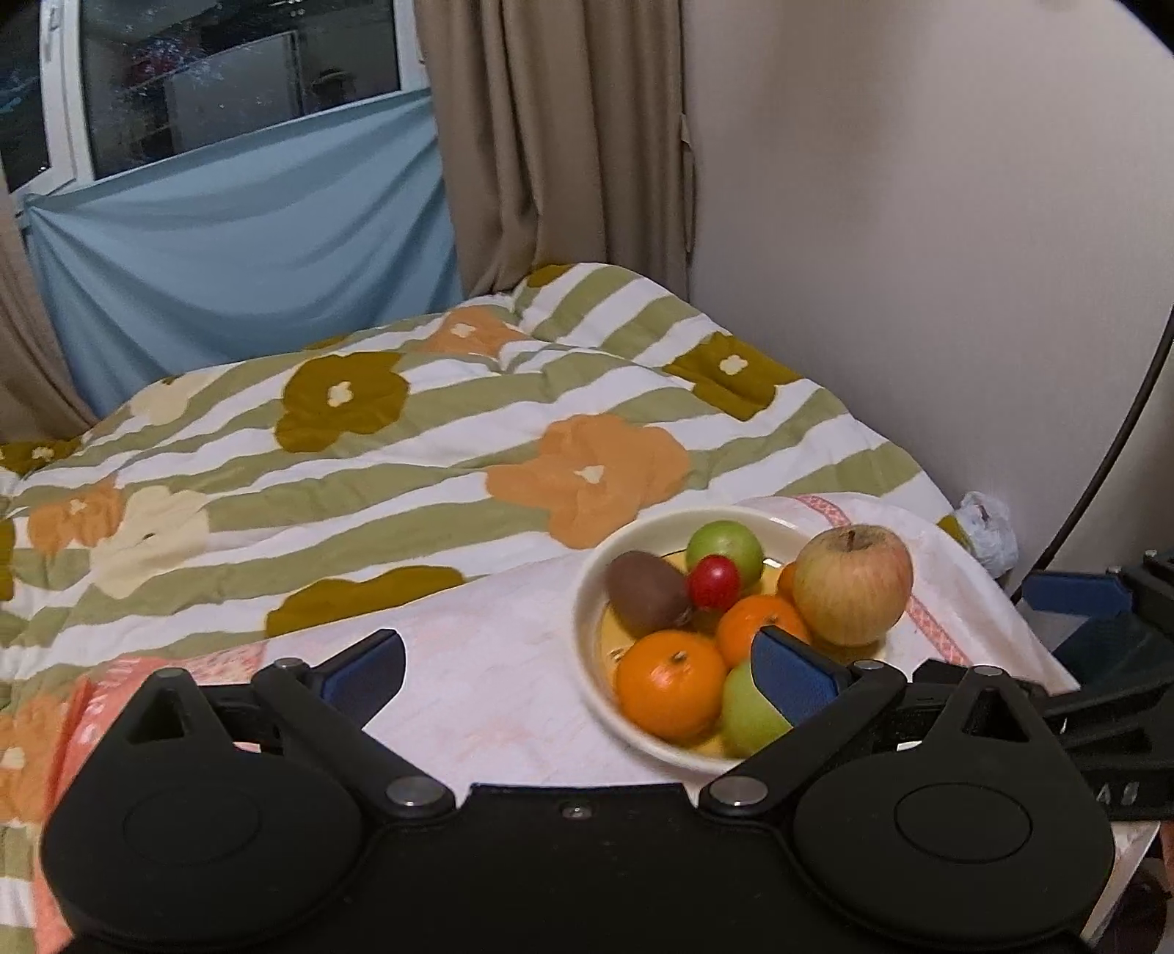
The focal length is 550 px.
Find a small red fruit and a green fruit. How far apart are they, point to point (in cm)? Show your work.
Small red fruit: at (715, 584), depth ~ 30.4 cm
Green fruit: at (723, 538), depth ~ 33.4 cm
Difference across the image ~ 2.8 cm
Depth difference = 33.4 - 30.4 = 3.0 cm
Distance = sqrt(difference across the image**2 + depth difference**2) = sqrt(2.8**2 + 3.0**2) = 4.1 cm
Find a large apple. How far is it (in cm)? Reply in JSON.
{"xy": [853, 574], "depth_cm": 25.8}
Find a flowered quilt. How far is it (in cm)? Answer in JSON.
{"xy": [381, 468], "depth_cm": 75.7}
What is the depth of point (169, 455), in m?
0.798
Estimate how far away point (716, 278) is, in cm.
130.6
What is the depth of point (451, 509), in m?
0.690
